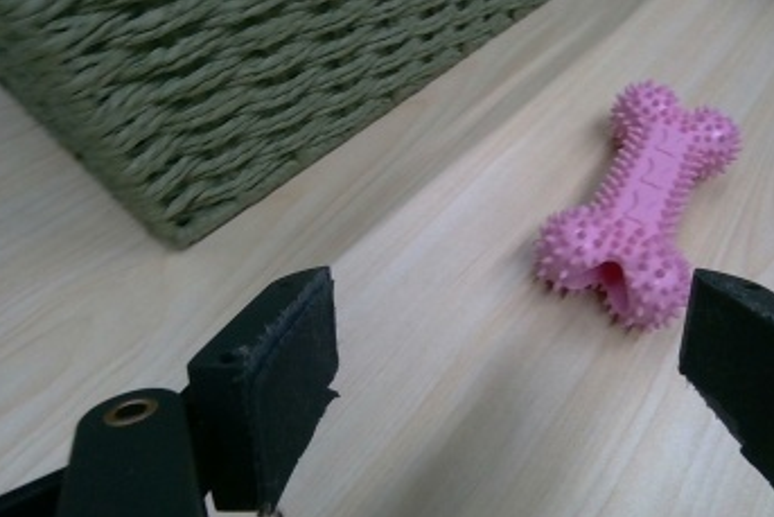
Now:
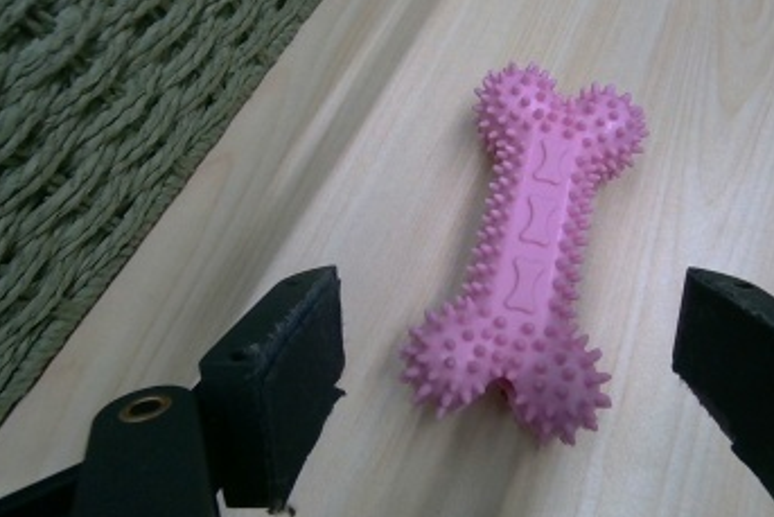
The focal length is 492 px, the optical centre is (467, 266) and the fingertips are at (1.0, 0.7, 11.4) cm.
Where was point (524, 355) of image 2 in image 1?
[634, 247]
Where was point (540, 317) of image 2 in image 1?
[650, 228]
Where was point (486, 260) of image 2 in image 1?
[613, 188]
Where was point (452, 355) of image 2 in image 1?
[584, 231]
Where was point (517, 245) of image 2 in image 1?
[638, 183]
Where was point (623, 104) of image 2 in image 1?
[727, 122]
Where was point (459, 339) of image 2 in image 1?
[590, 224]
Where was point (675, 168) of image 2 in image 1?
[755, 192]
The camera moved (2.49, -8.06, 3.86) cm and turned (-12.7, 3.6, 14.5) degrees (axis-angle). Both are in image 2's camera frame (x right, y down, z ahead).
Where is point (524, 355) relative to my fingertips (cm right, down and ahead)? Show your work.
In image 1: (634, 247)
Lens distortion: small
Corrected for the turn = (634, 247) rotated by (12.7, -3.6, -14.5) degrees = (583, 98)
Parallax in y = 98 − 355 = -257 px
Pixels from centre = 98 − 266 = -168 px
Depth = (focal length × move down − pixels from centre × move ahead) ÷ parallax = (492 × (-8.06) − (-168) × 3.86) ÷ (-257) = (-3965.52 − (-648.48)) ÷ (-257) = -3317.04 ÷ (-257) = 12.9 cm
Right of the camera = (x − centre x) × depth ÷ focal length = (524 − 467) × 12.9 ÷ 492 = 1.5 cm
Down from the camera = (y − centre y) × depth ÷ focal length = (355 − 266) × 12.9 ÷ 492 = 2.3 cm
Offset = (right, down, depth) − fingertips = (1.5, 2.3, 12.9) − (1.0, 0.7, 11.4) = (0.5, 1.6, 1.5) cm
Is that point where the fingertips would close? no
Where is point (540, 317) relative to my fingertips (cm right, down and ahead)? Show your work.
In image 1: (650, 228)
Lens distortion: small
Corrected for the turn = (650, 228) rotated by (12.7, -3.6, -14.5) degrees = (595, 74)
Parallax in y = 74 − 317 = -243 px
Pixels from centre = 74 − 266 = -192 px
Depth = (focal length × move down − pixels from centre × move ahead) ÷ parallax = (492 × (-8.06) − (-192) × 3.86) ÷ (-243) = (-3965.52 − (-741.12)) ÷ (-243) = -3224.4 ÷ (-243) = 13.3 cm
Right of the camera = (x − centre x) × depth ÷ focal length = (540 − 467) × 13.3 ÷ 492 = 2.0 cm
Down from the camera = (y − centre y) × depth ÷ focal length = (317 − 266) × 13.3 ÷ 492 = 1.4 cm
Offset = (right, down, depth) − fingertips = (2.0, 1.4, 13.3) − (1.0, 0.7, 11.4) = (1.0, 0.7, 1.9) cm
Is that point where the fingertips would close? no
